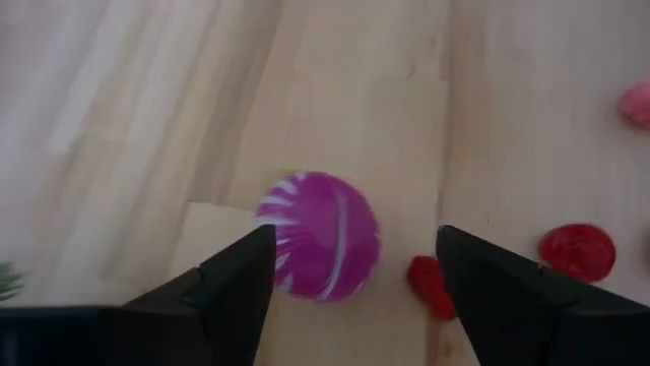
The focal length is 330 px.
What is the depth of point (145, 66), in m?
0.229
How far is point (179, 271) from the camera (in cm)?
17.5
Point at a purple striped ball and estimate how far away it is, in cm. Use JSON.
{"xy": [320, 236], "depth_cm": 12.8}
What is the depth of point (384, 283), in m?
0.157
